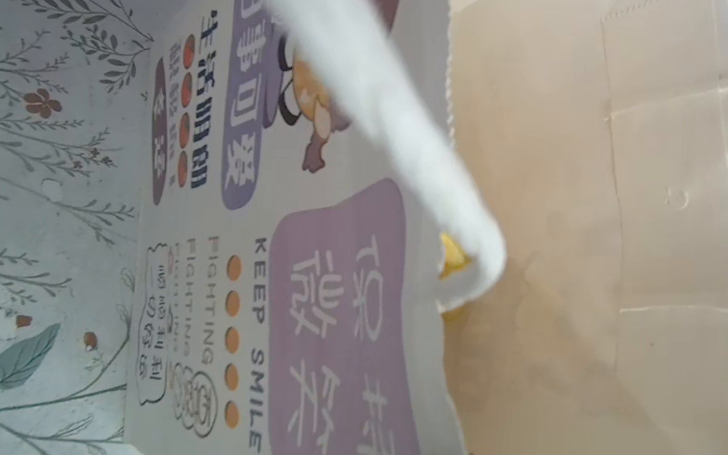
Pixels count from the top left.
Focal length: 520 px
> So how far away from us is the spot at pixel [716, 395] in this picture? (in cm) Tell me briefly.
Seen from the camera, the spot at pixel [716, 395] lies at a depth of 16.1 centimetres.
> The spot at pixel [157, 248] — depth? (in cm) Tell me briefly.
In camera coordinates, the spot at pixel [157, 248] has a depth of 28.8 centimetres.
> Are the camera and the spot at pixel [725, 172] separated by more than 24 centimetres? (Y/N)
N
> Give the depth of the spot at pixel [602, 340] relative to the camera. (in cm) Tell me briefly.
From the lens, the spot at pixel [602, 340] is about 19.9 centimetres away.
